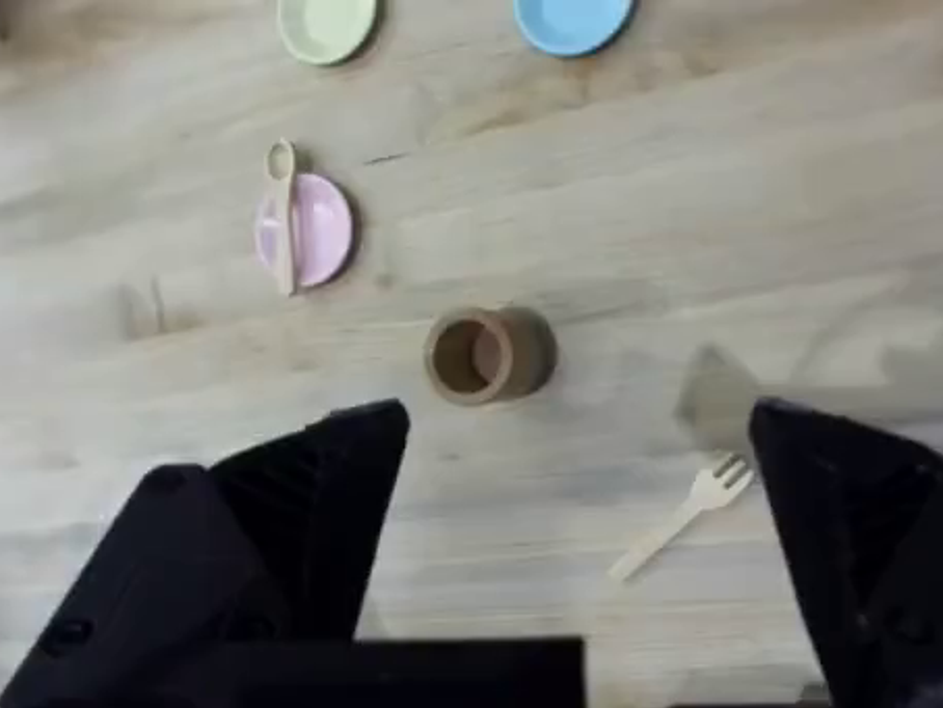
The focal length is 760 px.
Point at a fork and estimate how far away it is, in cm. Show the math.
Location: (721, 480)
Opposite edges: (626, 552), (746, 464)
Size in the image = √((746 − 626)² + (552 − 464)²) = 149 px
Physical size ≈ 9.5 cm
Distance = focal length × physical size ÷ size in the image = 760 × 9.5 ÷ 149 = 48.5 cm
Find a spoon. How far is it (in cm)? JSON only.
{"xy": [283, 152], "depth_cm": 54.4}
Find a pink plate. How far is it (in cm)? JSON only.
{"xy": [325, 221], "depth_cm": 53.7}
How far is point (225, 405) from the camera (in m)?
0.572
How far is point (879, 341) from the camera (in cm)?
43.2
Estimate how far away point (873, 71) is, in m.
0.432
